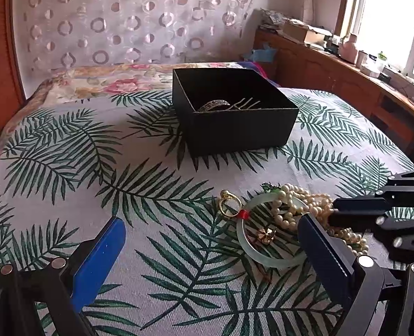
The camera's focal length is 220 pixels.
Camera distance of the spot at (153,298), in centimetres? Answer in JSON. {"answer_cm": 12.5}
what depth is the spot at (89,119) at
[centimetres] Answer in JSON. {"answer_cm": 27.0}
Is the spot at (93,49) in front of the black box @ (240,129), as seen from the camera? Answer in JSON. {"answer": false}
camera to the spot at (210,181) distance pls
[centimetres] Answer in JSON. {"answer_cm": 21.1}
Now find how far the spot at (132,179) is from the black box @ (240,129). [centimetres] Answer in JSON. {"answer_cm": 12.3}
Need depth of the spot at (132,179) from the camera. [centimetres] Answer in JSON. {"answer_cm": 20.1}
